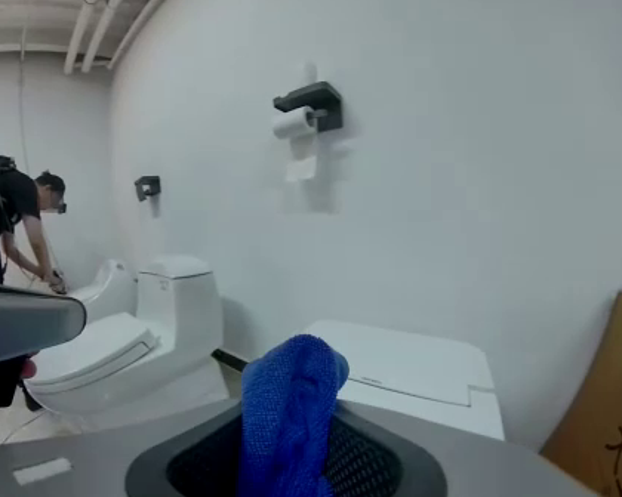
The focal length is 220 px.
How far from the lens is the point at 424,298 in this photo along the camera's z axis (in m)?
0.562

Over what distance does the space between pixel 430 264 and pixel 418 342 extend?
0.207 metres

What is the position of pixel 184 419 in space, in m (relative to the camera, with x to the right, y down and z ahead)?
(-0.047, 0.063, 0.061)

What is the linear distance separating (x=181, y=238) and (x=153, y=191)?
1.367 ft

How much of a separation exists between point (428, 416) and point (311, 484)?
30.6 centimetres

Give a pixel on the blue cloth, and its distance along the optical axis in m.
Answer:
(286,472), 0.059 m

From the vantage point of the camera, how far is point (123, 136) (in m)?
1.443

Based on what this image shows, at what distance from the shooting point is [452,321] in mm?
527

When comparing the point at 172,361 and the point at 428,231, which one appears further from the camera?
the point at 172,361

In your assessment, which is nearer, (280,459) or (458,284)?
(280,459)

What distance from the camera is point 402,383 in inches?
12.94

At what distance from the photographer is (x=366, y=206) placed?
24.27 inches

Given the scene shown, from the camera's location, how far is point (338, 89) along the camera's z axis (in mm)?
603

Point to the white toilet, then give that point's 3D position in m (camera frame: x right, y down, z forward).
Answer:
[408, 364], at (0.189, 0.214, 0.376)

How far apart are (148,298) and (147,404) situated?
41.8 centimetres

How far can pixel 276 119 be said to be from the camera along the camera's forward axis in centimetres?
59.7

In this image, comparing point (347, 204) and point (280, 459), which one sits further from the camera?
point (347, 204)

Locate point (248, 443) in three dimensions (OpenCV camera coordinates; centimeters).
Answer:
(-2.3, 7.2, 6.3)

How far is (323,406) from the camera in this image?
3.02 inches
